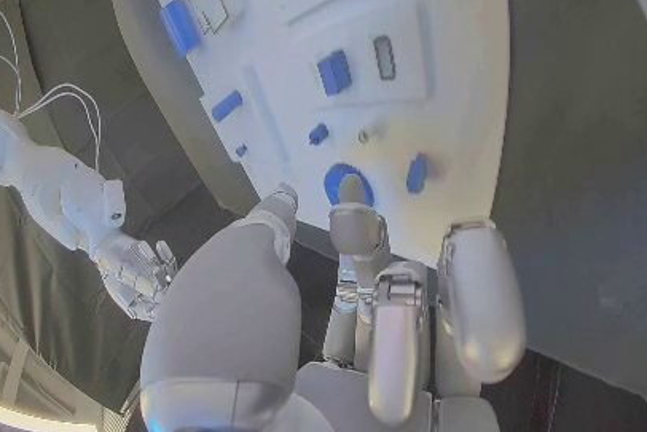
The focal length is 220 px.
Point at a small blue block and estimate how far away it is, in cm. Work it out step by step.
Location: (333, 72)
Edges: (330, 55), (339, 91)
Span in the image = √((339 − 330)² + (91 − 55)²) = 37 px
True span ≈ 2.2 cm
Distance from the camera = focal length × true span / span in the image = 220 × 2.2 / 37 = 13.1 cm
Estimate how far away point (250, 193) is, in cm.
46.0
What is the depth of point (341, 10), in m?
0.115
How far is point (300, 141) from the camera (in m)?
0.241
